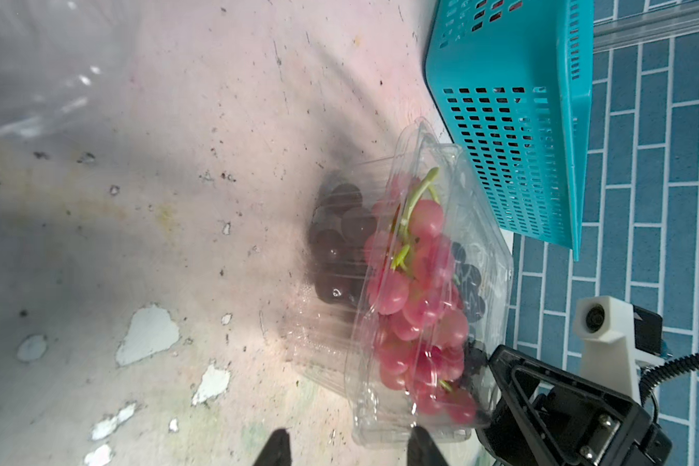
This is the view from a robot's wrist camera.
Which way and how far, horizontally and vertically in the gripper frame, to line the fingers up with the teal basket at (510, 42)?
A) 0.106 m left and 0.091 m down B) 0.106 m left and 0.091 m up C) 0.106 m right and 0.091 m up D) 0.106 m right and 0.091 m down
C)
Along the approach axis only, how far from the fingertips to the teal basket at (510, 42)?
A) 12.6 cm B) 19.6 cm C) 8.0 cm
B)
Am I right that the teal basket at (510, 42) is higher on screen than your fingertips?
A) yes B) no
A)
